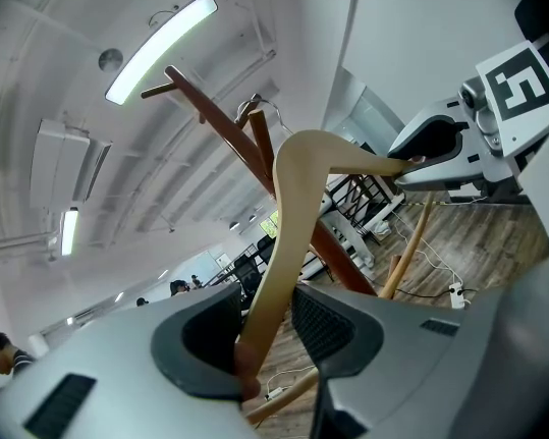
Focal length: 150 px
(1) Depth to pixel (154, 200), please. A rough figure will do.
Solution: The distance between the camera and pixel (154, 200) comes out to 3.1 m.
(2) Where along the depth axis is pixel (154, 238), counting from the camera? A rough figure will do.
Solution: The z-distance from the camera to pixel (154, 238) is 3.9 m.
(3) whats closer to the camera pixel (159, 102) or pixel (250, 339)
Solution: Between pixel (159, 102) and pixel (250, 339), the lens is nearest to pixel (250, 339).
(4) Is the gap between the camera and pixel (333, 210) smaller than 1 m?
Solution: Nope
(5) How far does the camera sit from pixel (123, 169)? A rough figure will do.
Solution: From where the picture was taken, pixel (123, 169) is about 1.8 m away.
(6) Find the depth of pixel (268, 253). A rough figure will do.
Solution: The range from the camera to pixel (268, 253) is 2.7 m.
